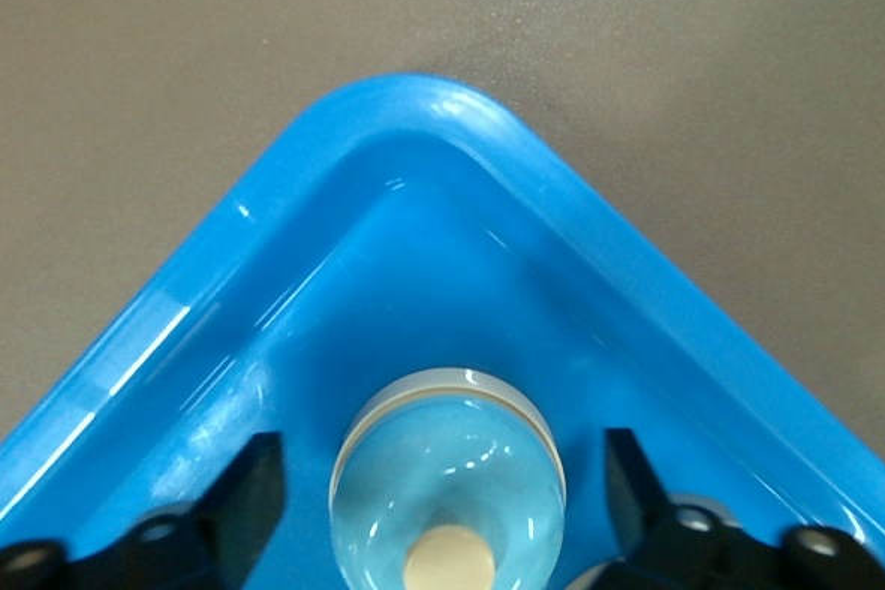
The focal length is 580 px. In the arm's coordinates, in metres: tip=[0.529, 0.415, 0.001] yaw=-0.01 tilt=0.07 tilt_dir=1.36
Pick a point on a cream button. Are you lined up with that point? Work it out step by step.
Cream button: pixel (451, 559)
Spot straight below the gripper: (444, 443)
Gap right in the picture ≈ 0.003 m
Gap up in the picture ≈ -0.009 m
Picture right, in the arm's axes = (cos(yaw), sin(yaw)) = (cos(-0.01), sin(-0.01)) = (1.000, -0.010)
Picture up, in the arm's axes = (-sin(yaw), cos(yaw)) = (0.010, 1.000)
Move = gap right × picture right + gap up × picture up = 0.003 × (1.000, -0.010) + (-0.009) × (0.010, 1.000) = (0.003, -0.009) m
Goal = tip + move = (0.529, 0.415) + (0.003, -0.009) = (0.532, 0.406) m
Distance to move = √(0.003² + (-0.009)²) = 0.009 m
Lined up (within 0.02 m)? 0.009 < 0.02, so yes
